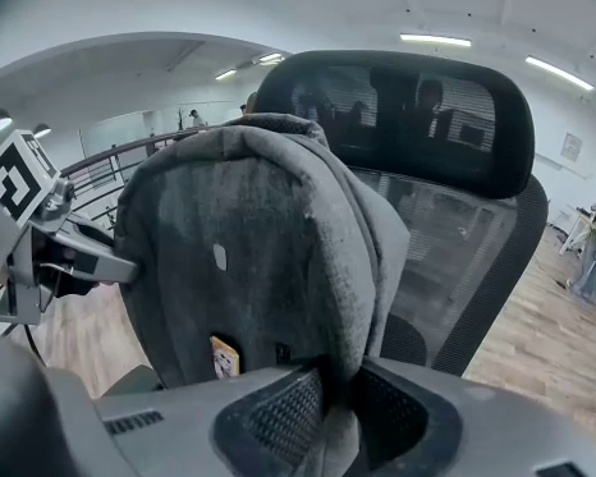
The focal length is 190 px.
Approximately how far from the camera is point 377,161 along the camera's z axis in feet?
0.819

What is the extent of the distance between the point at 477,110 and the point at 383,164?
142 mm

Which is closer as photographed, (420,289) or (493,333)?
(420,289)

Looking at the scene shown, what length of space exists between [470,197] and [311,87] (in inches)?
10.38

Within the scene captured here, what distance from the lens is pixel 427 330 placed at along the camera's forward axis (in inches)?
9.56

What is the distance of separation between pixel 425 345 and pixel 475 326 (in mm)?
92

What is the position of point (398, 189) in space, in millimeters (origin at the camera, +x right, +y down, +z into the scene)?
(137, -72, 247)

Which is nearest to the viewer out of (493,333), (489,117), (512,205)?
(489,117)

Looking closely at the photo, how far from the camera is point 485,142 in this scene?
155 millimetres

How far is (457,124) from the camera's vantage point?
0.565 feet

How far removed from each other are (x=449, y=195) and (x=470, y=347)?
25.4 cm

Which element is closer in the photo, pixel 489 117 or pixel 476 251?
pixel 489 117

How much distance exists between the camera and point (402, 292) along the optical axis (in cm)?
25.3

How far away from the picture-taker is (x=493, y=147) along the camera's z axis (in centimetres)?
15.0

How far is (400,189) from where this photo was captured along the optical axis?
24.5 centimetres

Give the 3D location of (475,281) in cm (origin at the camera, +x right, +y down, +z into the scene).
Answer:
(26.5, 5.9, 21.1)

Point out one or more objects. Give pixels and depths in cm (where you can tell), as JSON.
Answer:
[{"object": "backrest", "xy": [441, 161], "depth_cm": 20.0}, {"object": "bag", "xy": [264, 264]}]

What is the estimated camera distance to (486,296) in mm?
202
